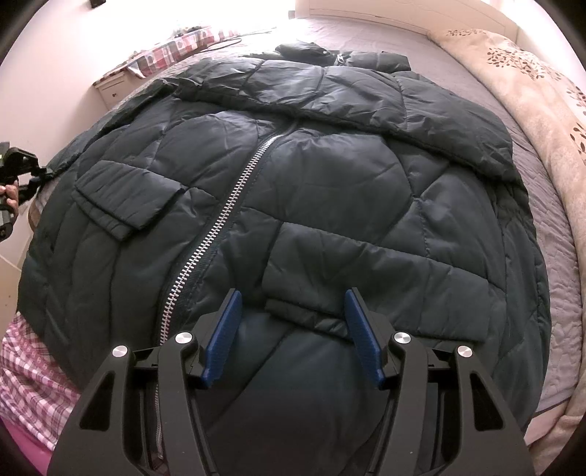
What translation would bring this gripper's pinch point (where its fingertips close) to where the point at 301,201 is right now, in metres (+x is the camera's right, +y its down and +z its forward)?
(0.003, -0.062, 0.007)

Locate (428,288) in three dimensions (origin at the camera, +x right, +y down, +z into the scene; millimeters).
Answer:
(74, 26, 108)

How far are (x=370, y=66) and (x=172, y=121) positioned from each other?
318 mm

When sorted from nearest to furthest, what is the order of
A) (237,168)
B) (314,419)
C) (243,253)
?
(314,419), (243,253), (237,168)

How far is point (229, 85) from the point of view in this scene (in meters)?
0.211

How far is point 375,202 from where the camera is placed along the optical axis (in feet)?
0.438

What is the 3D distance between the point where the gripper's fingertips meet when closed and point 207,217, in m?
0.075

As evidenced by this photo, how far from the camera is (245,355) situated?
100 millimetres

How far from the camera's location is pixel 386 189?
138mm

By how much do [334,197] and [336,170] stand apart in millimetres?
25

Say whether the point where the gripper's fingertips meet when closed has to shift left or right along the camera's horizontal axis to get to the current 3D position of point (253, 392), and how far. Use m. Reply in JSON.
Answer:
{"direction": "left", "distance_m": 0.021}

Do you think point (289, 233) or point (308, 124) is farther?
point (308, 124)

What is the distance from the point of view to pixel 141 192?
5.37 inches

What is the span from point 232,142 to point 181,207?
0.234 feet

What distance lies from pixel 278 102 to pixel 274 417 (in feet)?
0.839

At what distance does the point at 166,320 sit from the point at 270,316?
58 millimetres

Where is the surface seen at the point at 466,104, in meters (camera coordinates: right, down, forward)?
(0.239, -0.193, 0.202)

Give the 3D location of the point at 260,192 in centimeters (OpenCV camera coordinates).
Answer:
(-2.2, -3.2, 14.3)

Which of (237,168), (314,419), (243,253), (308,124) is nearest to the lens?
(314,419)

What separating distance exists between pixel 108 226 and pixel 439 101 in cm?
36.7

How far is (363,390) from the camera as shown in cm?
8.9

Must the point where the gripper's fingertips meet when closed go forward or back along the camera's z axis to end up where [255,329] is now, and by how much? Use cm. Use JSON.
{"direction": "back", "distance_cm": 2.2}

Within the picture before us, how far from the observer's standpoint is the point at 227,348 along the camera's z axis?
85mm

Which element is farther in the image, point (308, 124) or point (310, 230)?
point (308, 124)

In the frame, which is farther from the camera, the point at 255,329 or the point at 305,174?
the point at 305,174

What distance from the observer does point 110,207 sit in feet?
0.431

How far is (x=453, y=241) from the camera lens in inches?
4.68
